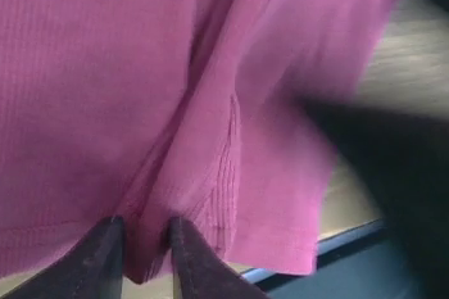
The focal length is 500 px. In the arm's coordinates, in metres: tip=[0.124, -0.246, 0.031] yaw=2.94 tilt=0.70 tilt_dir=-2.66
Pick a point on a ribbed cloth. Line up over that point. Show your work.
Ribbed cloth: at (64, 42)
Where the gripper would land: (143, 224)
Gap right in the picture ≈ -0.016 m
Gap up in the picture ≈ 0.054 m
Picture right, in the arm's axes = (cos(yaw), sin(yaw)) = (cos(2.94), sin(2.94)) = (-0.980, 0.200)
Picture up, in the arm's axes = (-sin(yaw), cos(yaw)) = (-0.200, -0.980)
Move = gap right × picture right + gap up × picture up = -0.016 × (-0.980, 0.200) + 0.054 × (-0.200, -0.980) = (0.005, -0.056) m
Target = tip + move = (0.124, -0.246) + (0.005, -0.056) = (0.129, -0.302) m
Length of the move = √(0.005² + (-0.056)²) = 0.056 m
Already lined up (within 0.02 m)? 0.056 ≥ 0.02, so no
